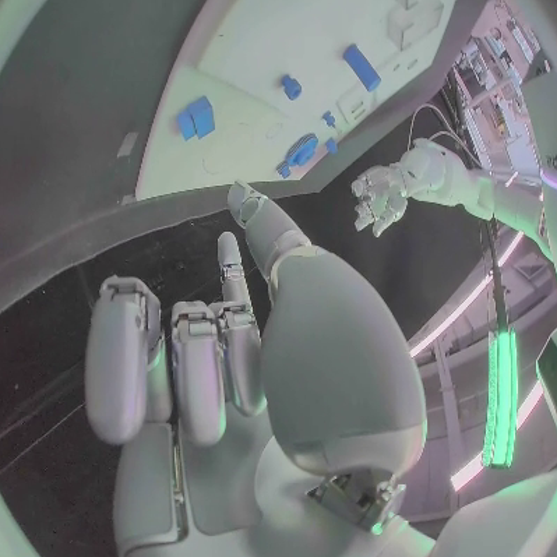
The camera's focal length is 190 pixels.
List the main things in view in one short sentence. Two robot hands, a pale board with several blue parts, a dark floor, and a glowing green light strip are in view.
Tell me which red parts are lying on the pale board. None are red; the loose parts are blue.
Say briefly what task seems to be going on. Handling or assembling parts on a board
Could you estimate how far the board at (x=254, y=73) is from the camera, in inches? around 4 inches
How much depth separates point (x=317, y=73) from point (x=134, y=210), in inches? around 1 inch
